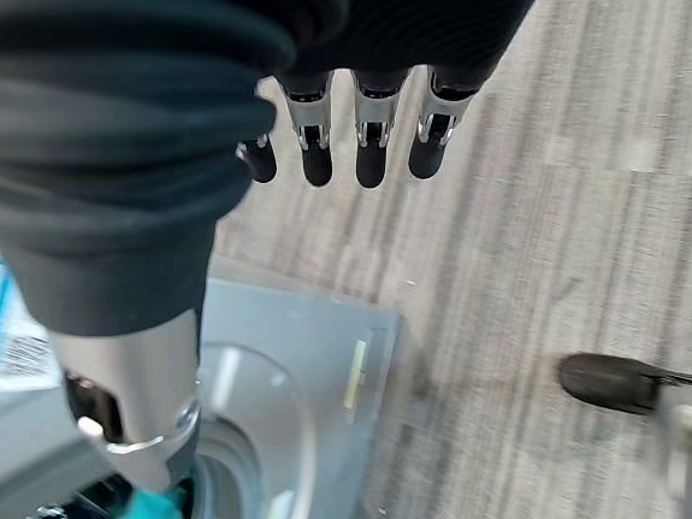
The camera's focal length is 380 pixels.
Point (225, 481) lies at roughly 0.34 metres from the camera.
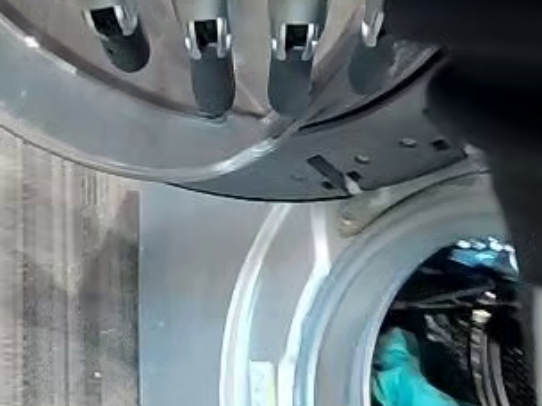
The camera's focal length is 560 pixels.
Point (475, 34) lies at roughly 0.06 metres from the camera.
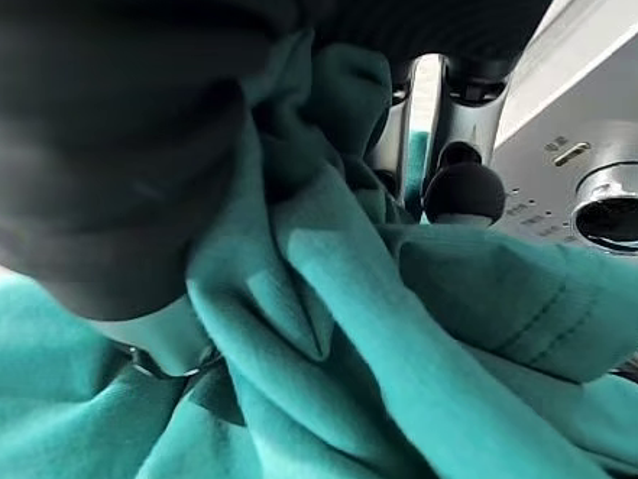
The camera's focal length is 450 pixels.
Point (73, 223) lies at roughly 0.06 metres from the camera.
